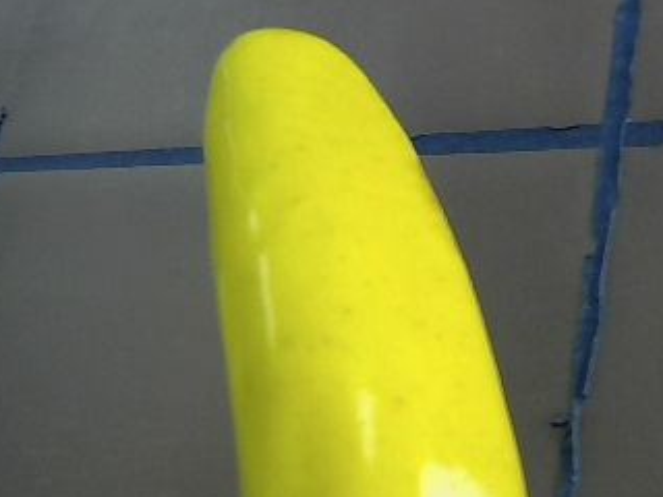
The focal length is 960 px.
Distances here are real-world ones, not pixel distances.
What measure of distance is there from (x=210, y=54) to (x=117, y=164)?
0.081 metres

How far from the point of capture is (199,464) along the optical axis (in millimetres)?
432

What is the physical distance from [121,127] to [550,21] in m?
0.252

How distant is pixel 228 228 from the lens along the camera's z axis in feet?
0.497

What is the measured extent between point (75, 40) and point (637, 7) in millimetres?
351

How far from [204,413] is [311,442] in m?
0.323

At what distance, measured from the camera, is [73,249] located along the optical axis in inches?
20.80

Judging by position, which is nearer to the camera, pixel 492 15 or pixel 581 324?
pixel 581 324

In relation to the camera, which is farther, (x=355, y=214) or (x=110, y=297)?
(x=110, y=297)

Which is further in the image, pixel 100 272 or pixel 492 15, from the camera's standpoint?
pixel 100 272

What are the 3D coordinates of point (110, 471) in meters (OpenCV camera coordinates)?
(-0.107, 0.108, 0.460)

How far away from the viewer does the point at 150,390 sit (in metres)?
0.463

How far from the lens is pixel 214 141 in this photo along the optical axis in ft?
0.548

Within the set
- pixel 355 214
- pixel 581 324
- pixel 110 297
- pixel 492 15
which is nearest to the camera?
pixel 355 214

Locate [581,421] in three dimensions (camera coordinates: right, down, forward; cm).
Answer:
(8.8, 6.1, 34.4)

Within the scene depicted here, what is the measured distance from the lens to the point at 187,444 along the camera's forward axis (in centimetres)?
43.9

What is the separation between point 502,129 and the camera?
0.400 metres

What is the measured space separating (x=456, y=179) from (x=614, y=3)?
0.308ft

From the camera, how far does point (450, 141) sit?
1.353ft

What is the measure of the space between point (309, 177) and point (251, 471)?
4.5 cm

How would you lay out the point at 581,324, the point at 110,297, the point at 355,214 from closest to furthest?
the point at 355,214, the point at 581,324, the point at 110,297

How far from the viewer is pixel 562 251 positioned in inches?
14.51

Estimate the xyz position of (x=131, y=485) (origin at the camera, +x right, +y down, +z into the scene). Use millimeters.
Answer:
(-95, 112, 450)
